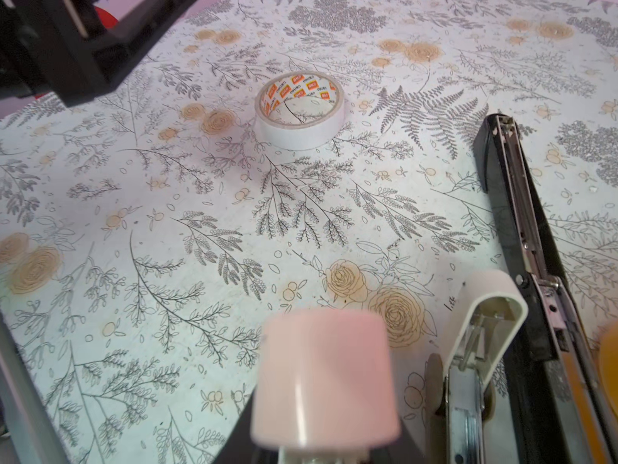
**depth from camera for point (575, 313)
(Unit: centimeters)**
approx. 13.5cm

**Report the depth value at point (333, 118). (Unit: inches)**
approx. 9.7in

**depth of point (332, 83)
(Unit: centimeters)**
approx. 26.8cm

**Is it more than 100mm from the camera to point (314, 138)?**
yes

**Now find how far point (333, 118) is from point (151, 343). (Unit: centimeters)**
approx. 22.6cm

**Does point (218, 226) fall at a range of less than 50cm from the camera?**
yes

